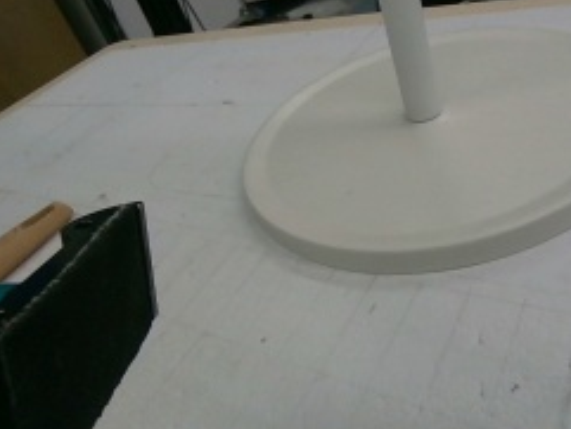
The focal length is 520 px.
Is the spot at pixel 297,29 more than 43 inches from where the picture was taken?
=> no
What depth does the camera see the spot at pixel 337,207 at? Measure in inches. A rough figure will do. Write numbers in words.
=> nine inches
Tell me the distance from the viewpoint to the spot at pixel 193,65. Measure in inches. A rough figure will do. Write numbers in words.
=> twenty inches
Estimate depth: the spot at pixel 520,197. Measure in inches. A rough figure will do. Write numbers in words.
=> eight inches
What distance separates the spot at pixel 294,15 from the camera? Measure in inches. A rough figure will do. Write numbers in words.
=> one hundred five inches
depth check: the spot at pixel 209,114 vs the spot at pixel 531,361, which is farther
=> the spot at pixel 209,114
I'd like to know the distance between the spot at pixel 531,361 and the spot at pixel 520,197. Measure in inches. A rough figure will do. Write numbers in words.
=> three inches
